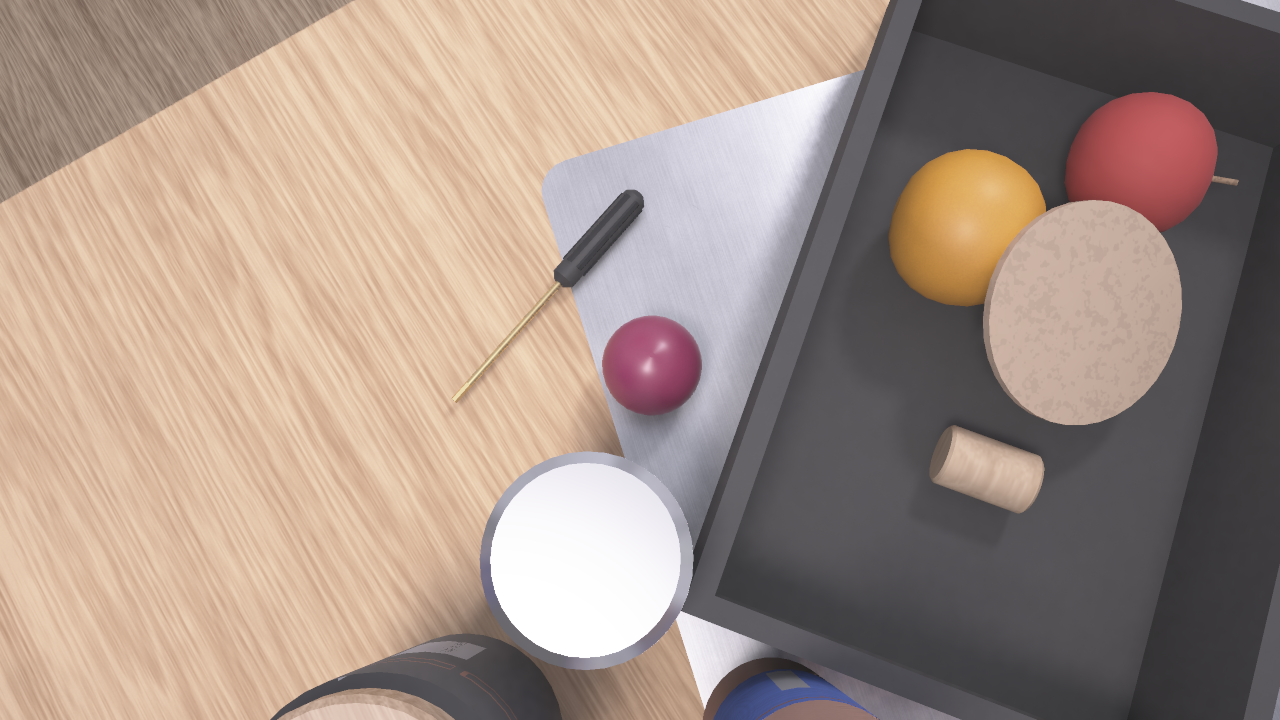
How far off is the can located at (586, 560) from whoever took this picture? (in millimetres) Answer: 282 mm
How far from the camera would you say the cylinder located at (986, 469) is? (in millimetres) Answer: 379 mm
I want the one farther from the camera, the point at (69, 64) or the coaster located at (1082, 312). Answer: The point at (69, 64)
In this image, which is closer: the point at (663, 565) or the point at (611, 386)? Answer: The point at (663, 565)
